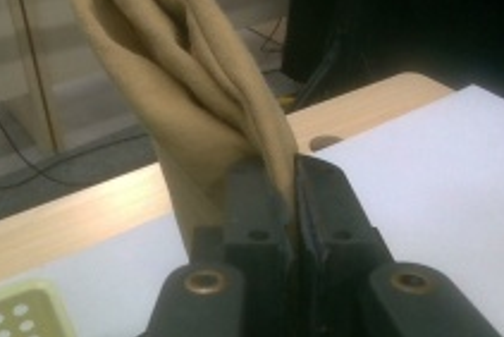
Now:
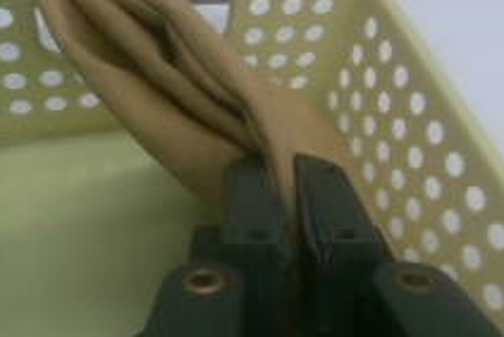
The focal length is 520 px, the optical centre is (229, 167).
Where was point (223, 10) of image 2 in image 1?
out of view
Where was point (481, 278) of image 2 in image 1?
out of view
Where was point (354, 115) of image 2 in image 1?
out of view
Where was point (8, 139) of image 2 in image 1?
out of view
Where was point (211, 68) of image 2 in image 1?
moved
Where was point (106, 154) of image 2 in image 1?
out of view
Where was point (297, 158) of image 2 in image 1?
on the gripper
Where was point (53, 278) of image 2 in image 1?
out of view
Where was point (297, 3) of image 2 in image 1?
out of view
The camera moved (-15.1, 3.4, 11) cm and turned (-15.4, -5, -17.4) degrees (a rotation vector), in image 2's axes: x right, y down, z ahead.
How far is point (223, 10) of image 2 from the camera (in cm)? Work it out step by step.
Match in image 1: out of view, so can't triangulate
Depth by eye ≈ 22.2 cm
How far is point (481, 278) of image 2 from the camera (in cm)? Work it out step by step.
Match in image 1: out of view, so can't triangulate
Depth by eye ≈ 18.0 cm
